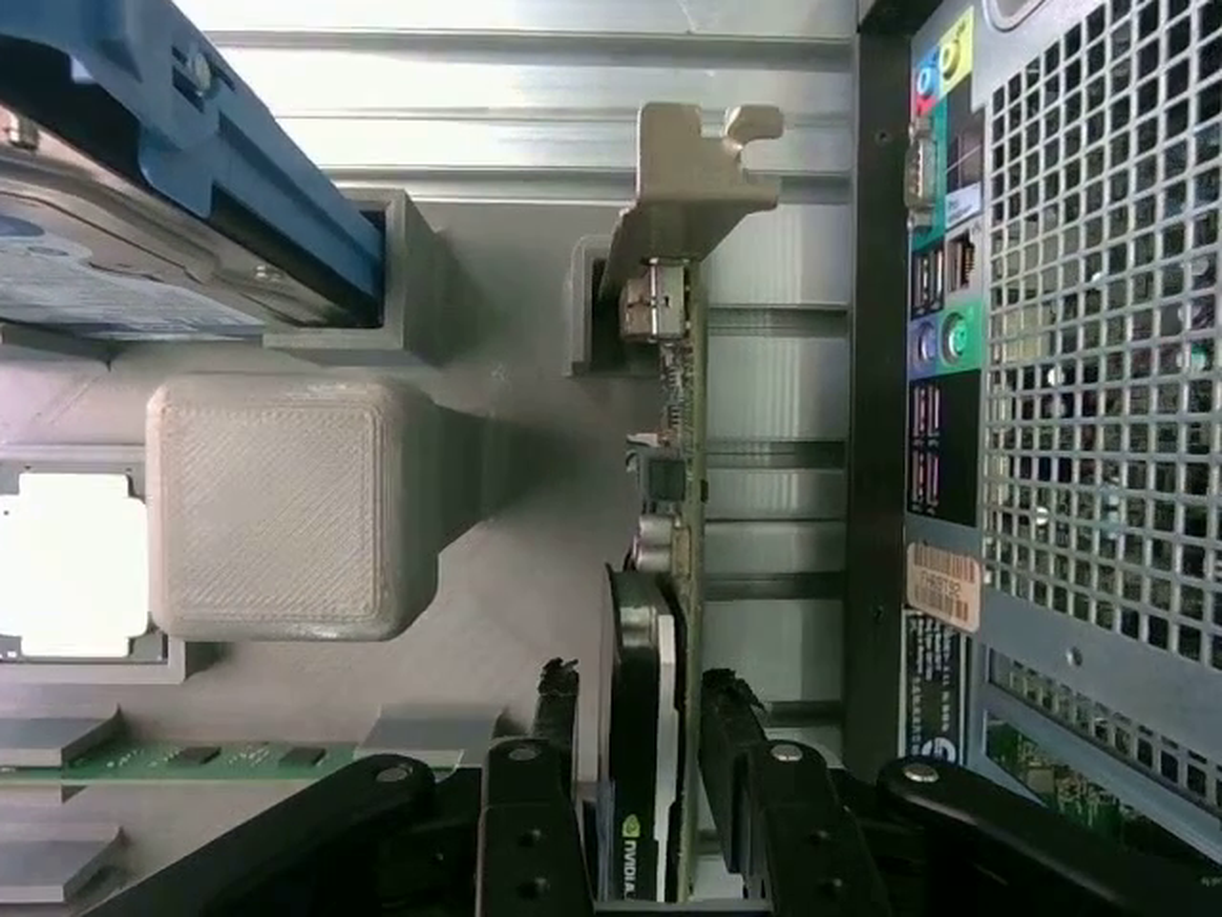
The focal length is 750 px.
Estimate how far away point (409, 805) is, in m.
0.093
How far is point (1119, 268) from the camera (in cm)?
12.7
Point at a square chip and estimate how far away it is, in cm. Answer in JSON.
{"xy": [67, 566], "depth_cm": 19.8}
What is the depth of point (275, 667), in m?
0.218
